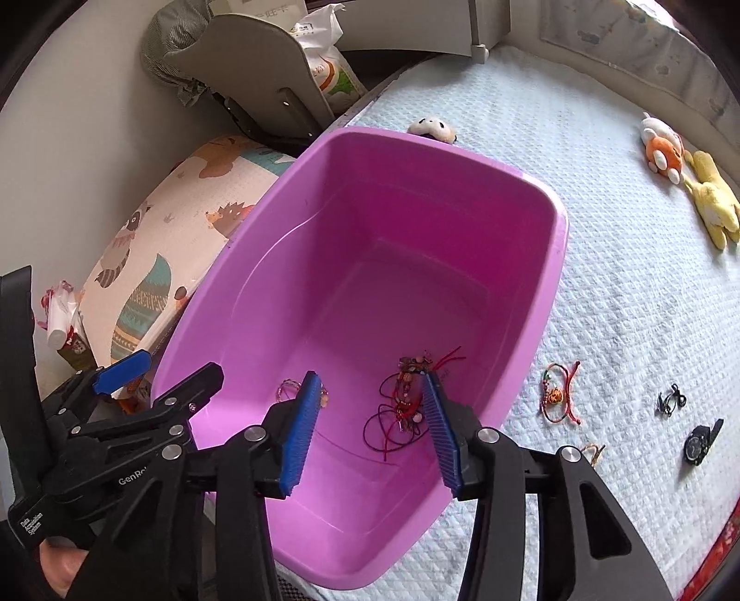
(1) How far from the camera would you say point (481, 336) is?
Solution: around 336 mm
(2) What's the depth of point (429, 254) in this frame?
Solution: around 379 mm
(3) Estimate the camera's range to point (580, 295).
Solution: around 321 mm
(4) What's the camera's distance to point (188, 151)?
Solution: around 806 mm
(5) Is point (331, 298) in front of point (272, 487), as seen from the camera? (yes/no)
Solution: no
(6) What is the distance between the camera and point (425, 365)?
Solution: around 341 mm
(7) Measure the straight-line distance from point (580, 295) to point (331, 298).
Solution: around 356 mm
